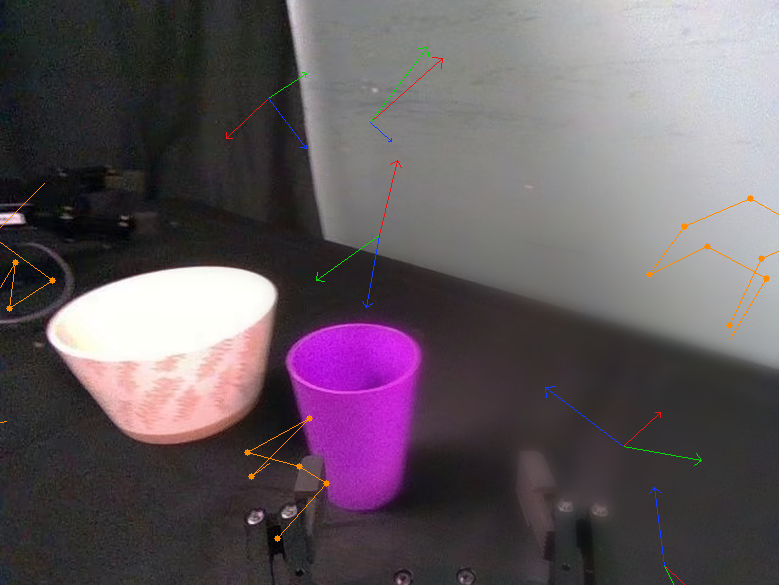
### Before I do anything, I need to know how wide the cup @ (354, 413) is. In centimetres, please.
Probably around 5.9 cm.

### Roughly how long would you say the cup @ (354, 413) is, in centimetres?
It's about 9.5 cm long.

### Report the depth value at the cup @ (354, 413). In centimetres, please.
I'd estimate 21.7 cm.

